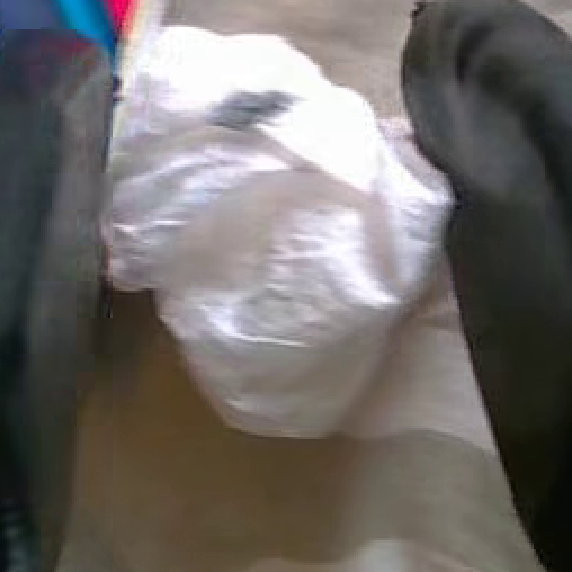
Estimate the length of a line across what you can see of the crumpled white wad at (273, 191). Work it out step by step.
Actual size ≈ 3.8 cm
Endpoints: (175, 336), (346, 85)
Size in pixels = √((346 − 175)² + (336 − 85)²) = 304 px
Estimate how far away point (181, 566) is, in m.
0.140
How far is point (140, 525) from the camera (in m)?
0.136
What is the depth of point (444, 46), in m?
0.105
